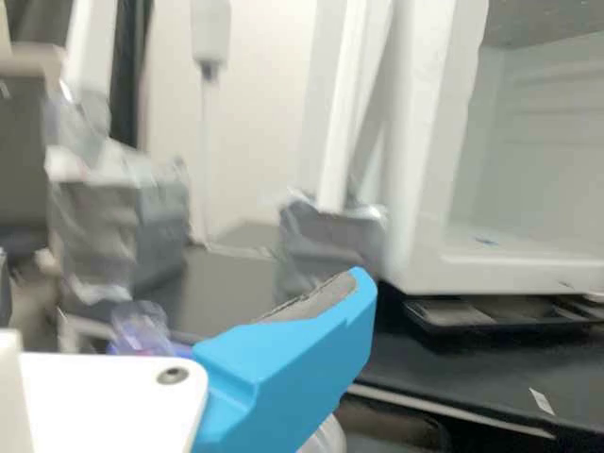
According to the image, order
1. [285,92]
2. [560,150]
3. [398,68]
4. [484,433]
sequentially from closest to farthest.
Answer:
[484,433] → [398,68] → [560,150] → [285,92]

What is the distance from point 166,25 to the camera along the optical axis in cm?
130.0

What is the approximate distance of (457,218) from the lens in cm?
68.9

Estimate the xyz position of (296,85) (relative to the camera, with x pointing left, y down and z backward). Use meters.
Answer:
(0.026, -0.416, -1.216)

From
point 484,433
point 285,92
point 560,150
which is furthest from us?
point 285,92

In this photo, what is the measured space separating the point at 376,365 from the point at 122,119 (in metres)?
1.25

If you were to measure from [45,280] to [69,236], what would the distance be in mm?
105

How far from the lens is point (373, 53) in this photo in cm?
35.0

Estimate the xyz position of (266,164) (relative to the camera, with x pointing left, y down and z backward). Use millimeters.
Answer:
(122, -192, -1279)

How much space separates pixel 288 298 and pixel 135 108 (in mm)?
1170

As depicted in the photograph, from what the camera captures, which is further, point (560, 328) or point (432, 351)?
point (560, 328)

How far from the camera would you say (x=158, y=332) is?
29.8 centimetres

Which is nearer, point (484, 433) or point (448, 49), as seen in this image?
point (484, 433)

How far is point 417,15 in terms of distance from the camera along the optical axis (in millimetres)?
366

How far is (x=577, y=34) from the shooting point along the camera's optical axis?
1.816 feet

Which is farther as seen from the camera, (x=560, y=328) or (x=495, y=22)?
(x=495, y=22)

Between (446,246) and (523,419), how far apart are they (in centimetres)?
18.8

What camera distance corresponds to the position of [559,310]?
16.80 inches

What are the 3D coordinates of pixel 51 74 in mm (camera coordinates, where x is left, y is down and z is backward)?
(281, -169, -461)

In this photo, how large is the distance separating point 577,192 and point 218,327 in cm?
47.9

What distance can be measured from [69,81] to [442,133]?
1.193 feet

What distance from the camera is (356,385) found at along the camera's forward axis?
31.2cm

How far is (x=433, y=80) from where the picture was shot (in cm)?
35.1
